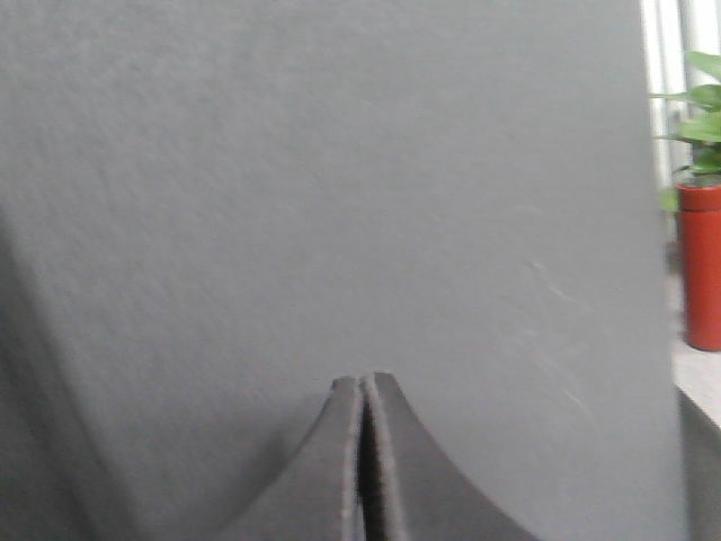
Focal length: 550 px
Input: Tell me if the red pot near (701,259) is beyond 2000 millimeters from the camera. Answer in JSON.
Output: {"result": false}
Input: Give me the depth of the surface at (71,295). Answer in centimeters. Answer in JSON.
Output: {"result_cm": 10.5}
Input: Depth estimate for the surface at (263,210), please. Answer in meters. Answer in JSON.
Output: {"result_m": 0.131}
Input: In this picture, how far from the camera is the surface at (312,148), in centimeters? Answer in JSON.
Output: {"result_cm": 14.2}
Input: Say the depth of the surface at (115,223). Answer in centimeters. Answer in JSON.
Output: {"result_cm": 11.0}
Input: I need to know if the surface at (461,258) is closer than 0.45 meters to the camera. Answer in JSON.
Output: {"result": true}
